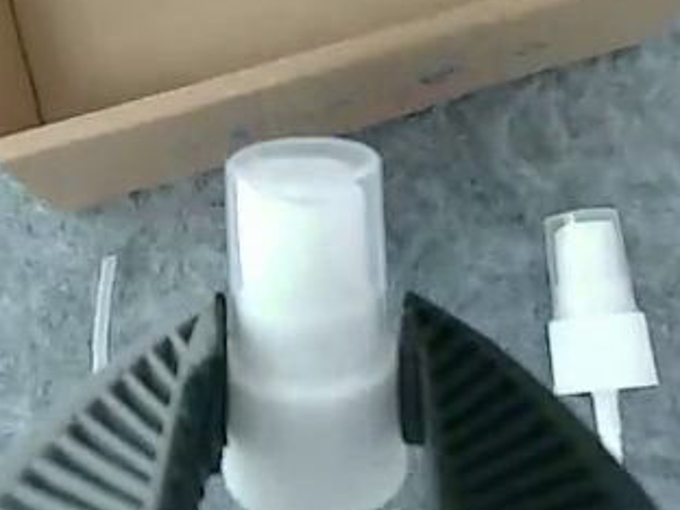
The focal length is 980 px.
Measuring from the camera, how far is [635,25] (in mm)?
216

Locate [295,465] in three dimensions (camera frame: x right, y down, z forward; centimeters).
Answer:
(-0.6, 2.7, 12.5)

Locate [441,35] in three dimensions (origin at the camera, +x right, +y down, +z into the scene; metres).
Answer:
(0.019, -0.042, 0.186)

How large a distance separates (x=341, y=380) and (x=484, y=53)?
104 mm

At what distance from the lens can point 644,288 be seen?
225mm

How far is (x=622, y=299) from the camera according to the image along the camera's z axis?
0.211 m

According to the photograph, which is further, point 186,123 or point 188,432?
point 186,123

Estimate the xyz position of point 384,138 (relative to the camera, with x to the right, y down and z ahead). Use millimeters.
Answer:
(11, -28, 232)

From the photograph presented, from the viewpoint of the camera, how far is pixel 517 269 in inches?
8.91

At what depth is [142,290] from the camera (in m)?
0.231

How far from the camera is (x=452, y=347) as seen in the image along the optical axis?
0.122m

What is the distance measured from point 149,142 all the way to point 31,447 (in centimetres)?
10.1

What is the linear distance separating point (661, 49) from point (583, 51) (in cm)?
2.2

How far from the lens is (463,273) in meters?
0.227

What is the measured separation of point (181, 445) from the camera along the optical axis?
105 mm

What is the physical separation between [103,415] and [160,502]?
1.5 centimetres

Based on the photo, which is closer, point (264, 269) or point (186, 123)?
point (264, 269)

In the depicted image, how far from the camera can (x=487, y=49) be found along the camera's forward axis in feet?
0.657

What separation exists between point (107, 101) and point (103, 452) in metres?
0.146

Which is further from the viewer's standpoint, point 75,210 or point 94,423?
point 75,210

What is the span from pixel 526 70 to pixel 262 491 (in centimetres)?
13.2
